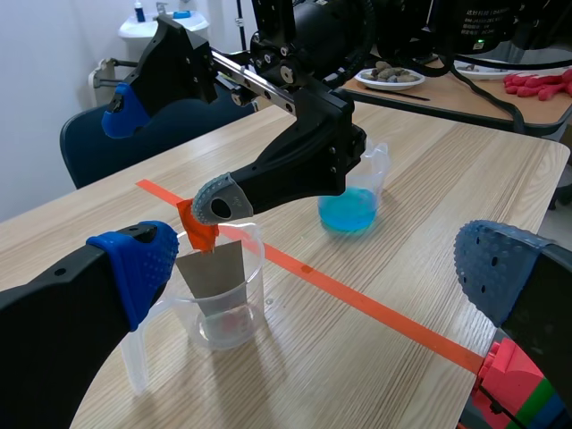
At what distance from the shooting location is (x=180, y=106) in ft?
2.477

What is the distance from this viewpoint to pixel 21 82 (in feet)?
5.960

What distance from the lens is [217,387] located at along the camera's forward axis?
0.291 metres

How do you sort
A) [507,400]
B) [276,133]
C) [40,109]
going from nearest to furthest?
1. [507,400]
2. [276,133]
3. [40,109]

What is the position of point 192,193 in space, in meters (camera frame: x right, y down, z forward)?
(-0.148, -0.044, 0.543)

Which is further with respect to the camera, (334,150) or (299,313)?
(299,313)

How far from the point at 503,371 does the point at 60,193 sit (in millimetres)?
2424

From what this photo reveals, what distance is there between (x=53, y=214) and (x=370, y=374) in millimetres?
488

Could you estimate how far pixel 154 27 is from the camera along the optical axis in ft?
7.470

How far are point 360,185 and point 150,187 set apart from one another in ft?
1.118

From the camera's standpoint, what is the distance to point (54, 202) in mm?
539

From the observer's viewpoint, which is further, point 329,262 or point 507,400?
point 329,262

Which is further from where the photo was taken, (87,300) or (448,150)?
(448,150)

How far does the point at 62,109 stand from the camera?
2015 mm

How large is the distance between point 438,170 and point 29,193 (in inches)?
86.74

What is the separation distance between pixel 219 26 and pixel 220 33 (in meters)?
0.044

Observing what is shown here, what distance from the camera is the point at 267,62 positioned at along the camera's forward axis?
0.697 ft

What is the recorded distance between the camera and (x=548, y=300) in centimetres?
7.7

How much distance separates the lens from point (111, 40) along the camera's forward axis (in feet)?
7.391

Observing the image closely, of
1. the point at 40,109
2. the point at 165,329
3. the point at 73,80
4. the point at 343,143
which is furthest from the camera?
the point at 73,80

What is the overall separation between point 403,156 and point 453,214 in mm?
172

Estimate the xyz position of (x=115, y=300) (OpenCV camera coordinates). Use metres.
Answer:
(-0.044, 0.020, 0.089)

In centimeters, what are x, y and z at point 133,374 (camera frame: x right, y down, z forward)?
(-12.9, 12.8, 29.1)
